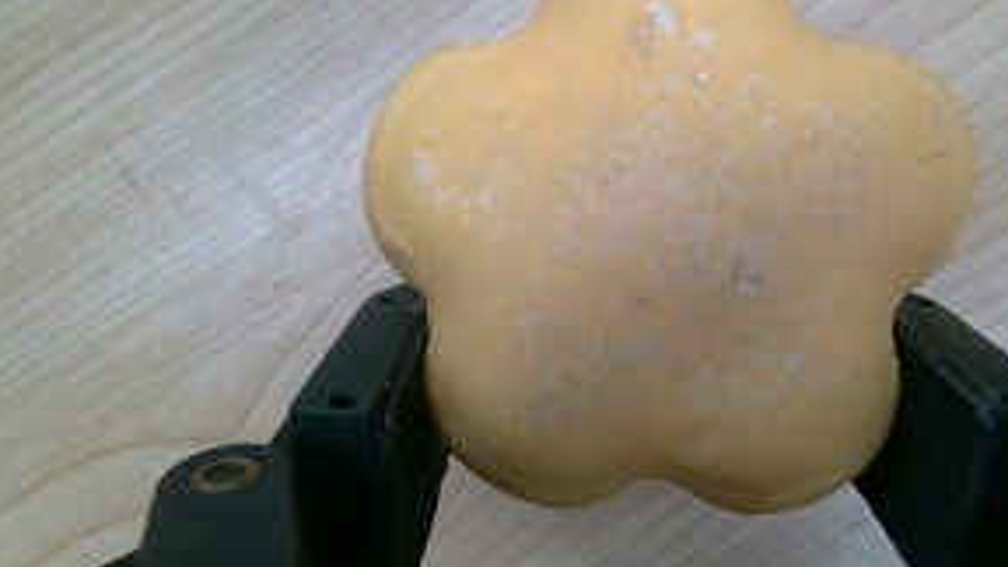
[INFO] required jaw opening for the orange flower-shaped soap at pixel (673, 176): 6.1 cm.
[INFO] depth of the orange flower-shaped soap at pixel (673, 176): 7.2 cm.
